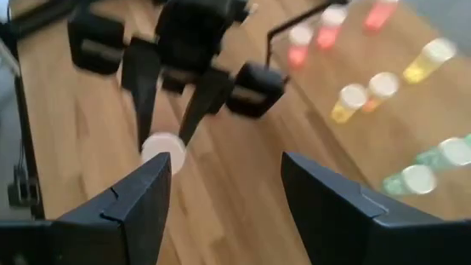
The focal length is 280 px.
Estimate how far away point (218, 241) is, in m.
0.467
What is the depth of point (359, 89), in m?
0.300
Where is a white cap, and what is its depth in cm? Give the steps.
Pixel: (163, 141)
Opposite edges: (144, 142), (184, 159)
Apparent size = √((184 - 144)² + (159 - 142)²) = 43 px
Actual size ≈ 2.8 cm
Depth = focal length × actual size / apparent size = 280 × 2.8 / 43 = 18.2 cm
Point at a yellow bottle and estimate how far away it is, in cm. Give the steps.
Pixel: (438, 52)
Opposite edges: (421, 51), (435, 69)
Apparent size = √((435 - 421)² + (69 - 51)²) = 23 px
Actual size ≈ 2.6 cm
Depth = focal length × actual size / apparent size = 280 × 2.6 / 23 = 31.7 cm
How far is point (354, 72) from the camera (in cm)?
37.2
